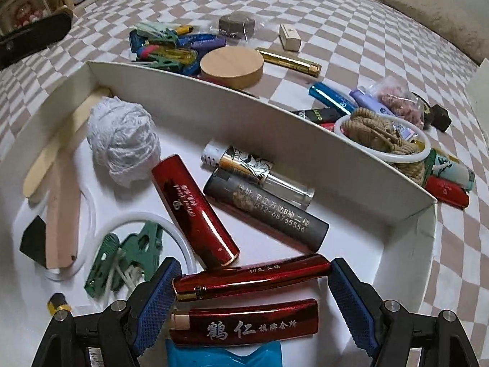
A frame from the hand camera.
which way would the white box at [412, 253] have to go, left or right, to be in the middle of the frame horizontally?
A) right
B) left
B)
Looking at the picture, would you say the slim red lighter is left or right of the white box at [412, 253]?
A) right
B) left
B)
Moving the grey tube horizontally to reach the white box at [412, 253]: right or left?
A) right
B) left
A)
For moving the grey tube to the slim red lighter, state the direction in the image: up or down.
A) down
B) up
A)
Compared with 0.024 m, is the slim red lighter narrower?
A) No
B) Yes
B)
